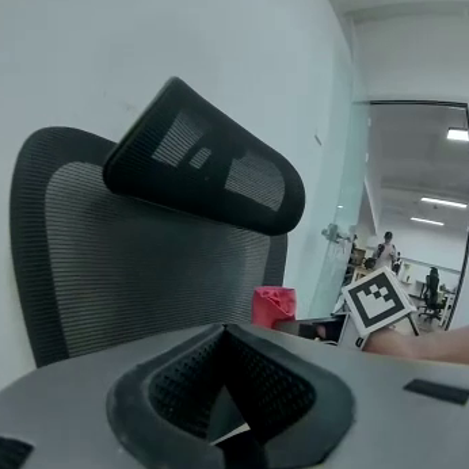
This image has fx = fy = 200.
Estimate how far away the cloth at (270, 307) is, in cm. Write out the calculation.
Real size ≈ 6.8 cm
Edge pixels: (252, 307), (296, 307)
Apparent size = 296 - 252 = 44 px
Distance from the camera = focal length · real size / apparent size = 200 · 6.8 / 44 = 30.9 cm
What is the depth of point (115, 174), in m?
0.188
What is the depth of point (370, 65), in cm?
144.2
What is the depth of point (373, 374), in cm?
5.2
